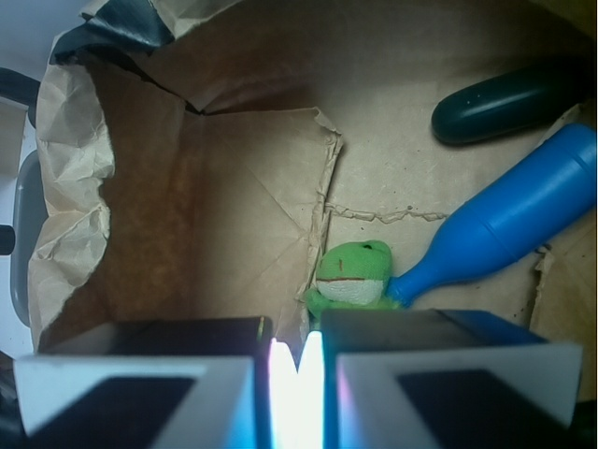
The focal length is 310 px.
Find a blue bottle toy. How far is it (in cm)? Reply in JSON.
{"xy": [548, 189], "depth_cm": 11.1}
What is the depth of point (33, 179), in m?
0.32
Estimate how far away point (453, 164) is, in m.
0.16
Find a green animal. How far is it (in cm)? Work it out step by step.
Position in the image: (353, 271)
Opposite edges: (308, 290), (391, 271)
Apparent span = sqrt((391 - 308)^2 + (290 - 271)^2) = 85 px
True span ≈ 4.1 cm
Depth = focal length * true span / apparent span = 310 * 4.1 / 85 = 15.0 cm
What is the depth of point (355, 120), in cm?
17.5
